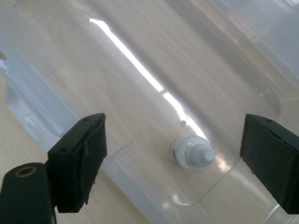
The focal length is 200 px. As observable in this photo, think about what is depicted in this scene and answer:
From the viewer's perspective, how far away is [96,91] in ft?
0.751

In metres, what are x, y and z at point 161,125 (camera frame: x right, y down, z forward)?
(0.014, 0.015, 0.226)

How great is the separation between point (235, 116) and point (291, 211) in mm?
169

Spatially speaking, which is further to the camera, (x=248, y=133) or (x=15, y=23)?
(x=15, y=23)

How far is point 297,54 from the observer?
244mm

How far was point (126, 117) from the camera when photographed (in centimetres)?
22.6

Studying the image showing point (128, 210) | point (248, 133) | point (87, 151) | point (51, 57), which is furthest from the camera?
point (51, 57)

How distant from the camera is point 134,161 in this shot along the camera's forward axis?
22.0 cm

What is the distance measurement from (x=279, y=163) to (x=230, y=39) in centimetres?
20.5

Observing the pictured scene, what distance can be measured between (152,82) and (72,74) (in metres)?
0.091

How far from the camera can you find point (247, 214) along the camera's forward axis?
21.6 cm

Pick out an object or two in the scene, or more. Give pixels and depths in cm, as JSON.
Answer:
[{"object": "small white bottle", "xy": [192, 154], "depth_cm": 16.1}]

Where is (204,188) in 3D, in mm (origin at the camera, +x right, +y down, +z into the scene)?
(60, 84, 218)

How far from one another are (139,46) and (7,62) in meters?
0.140

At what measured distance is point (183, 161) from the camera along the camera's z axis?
168mm

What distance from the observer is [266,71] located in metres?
0.239

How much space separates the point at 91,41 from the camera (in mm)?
237

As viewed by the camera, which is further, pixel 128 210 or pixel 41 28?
pixel 41 28
